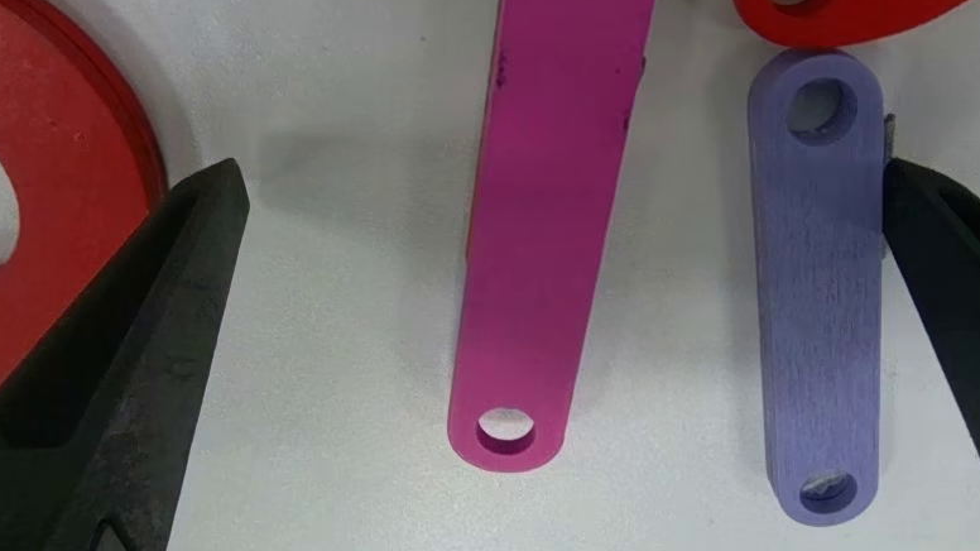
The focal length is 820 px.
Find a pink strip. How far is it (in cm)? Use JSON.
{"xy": [566, 90], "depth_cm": 11.3}
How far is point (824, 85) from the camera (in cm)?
11.8
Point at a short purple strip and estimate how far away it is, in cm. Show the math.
Position in the image: (816, 291)
Edge pixels: (758, 290), (880, 286)
Span in the image = √((880 - 758)² + (290 - 286)²) = 122 px
Real span ≈ 1.9 cm
Distance from the camera = focal length × real span / span in the image = 820 × 1.9 / 122 = 12.8 cm
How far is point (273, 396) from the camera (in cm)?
14.6
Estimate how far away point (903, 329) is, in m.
0.14
